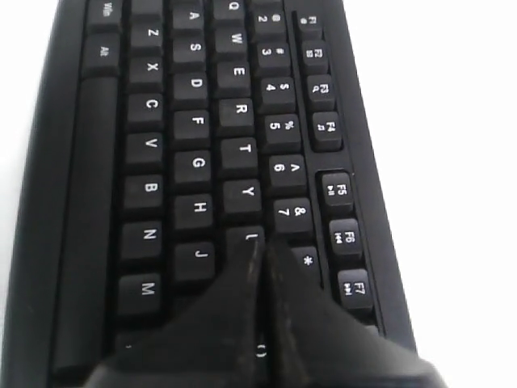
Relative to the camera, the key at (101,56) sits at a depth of 18 centimeters.
